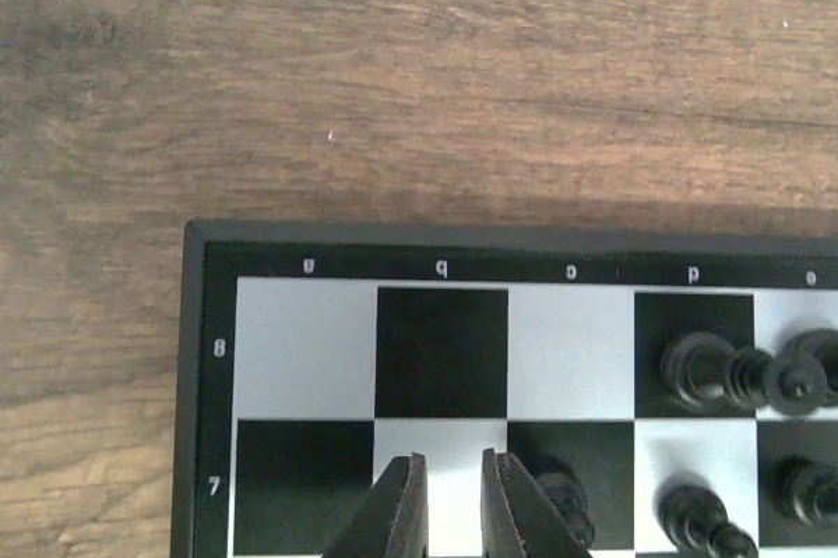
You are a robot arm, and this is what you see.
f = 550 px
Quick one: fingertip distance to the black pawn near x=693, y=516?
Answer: 6.6 cm
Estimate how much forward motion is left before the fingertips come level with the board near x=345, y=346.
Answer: 4.0 cm
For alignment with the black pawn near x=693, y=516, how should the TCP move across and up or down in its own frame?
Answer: right: 5.5 cm; down: 2.9 cm
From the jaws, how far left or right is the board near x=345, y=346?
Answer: left: 2.6 cm
